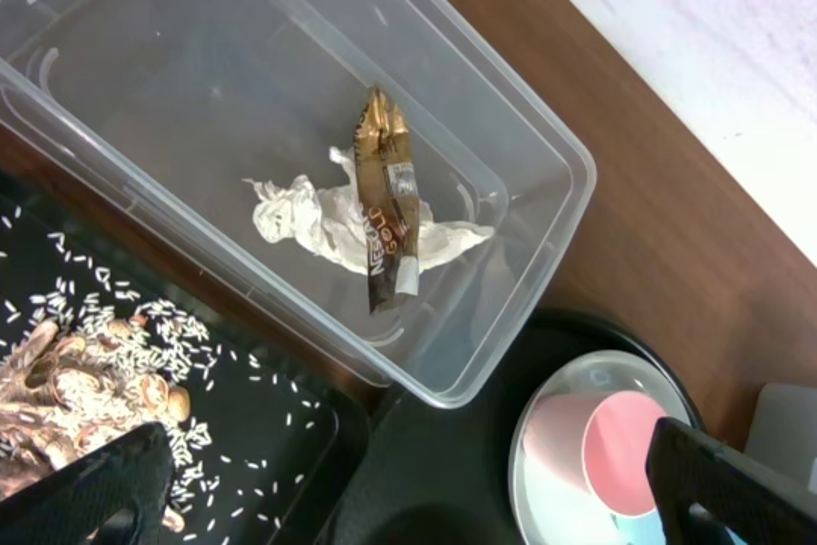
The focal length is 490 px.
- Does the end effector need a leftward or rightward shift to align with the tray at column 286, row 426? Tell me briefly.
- Confirmed: left.
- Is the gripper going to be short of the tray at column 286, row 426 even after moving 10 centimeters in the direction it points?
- Yes.
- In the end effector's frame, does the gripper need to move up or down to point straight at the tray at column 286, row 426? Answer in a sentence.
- It's down.
